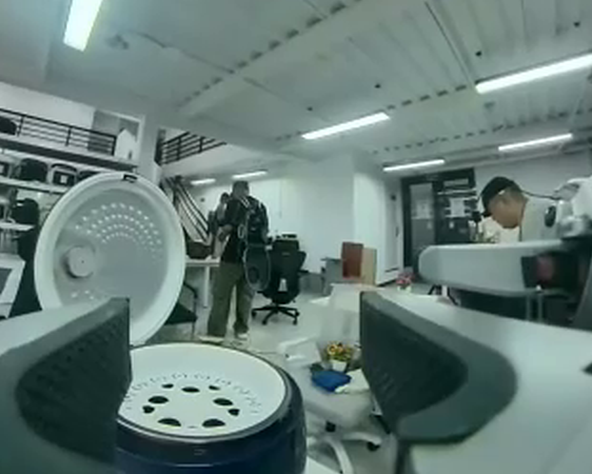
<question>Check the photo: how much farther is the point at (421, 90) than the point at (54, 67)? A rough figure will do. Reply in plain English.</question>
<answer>Relative to the camera, the point at (421, 90) is deeper than the point at (54, 67) by 1.0 metres.</answer>
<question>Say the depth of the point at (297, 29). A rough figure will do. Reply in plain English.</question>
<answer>The camera is separated from the point at (297, 29) by 2.0 metres.</answer>
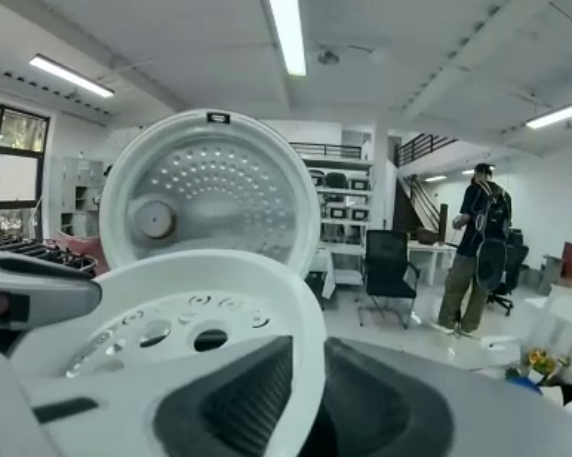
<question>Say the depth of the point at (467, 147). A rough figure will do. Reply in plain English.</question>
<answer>The camera is separated from the point at (467, 147) by 3.9 metres.</answer>
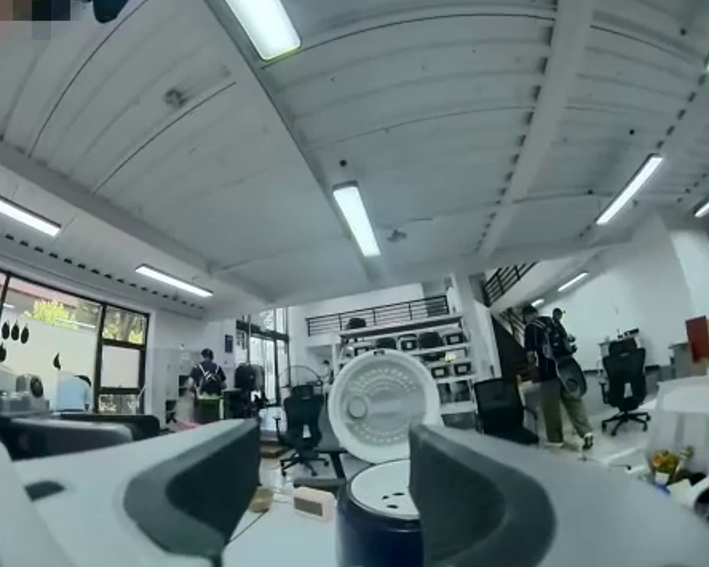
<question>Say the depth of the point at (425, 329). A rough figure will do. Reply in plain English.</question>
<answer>The camera is separated from the point at (425, 329) by 3.4 metres.</answer>
